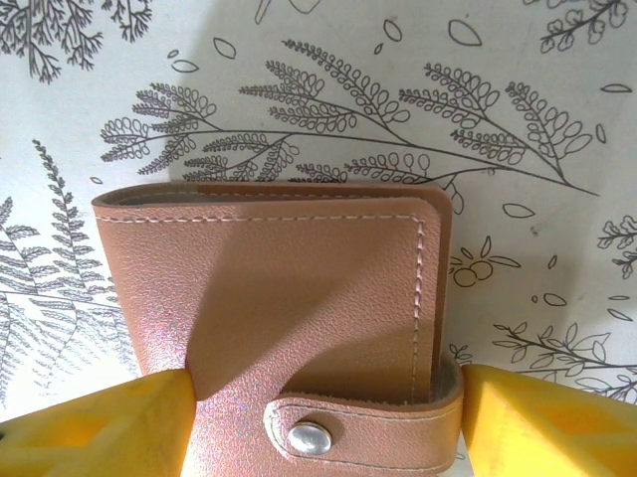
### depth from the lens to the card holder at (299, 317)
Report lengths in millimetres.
81 millimetres.

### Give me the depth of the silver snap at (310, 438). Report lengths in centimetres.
9 centimetres.

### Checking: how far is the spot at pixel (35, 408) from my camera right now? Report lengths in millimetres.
144 millimetres.

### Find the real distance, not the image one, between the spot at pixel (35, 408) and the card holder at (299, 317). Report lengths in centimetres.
13 centimetres.

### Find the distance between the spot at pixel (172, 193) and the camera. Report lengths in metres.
0.09 metres.

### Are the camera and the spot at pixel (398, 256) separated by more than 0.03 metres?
Yes.

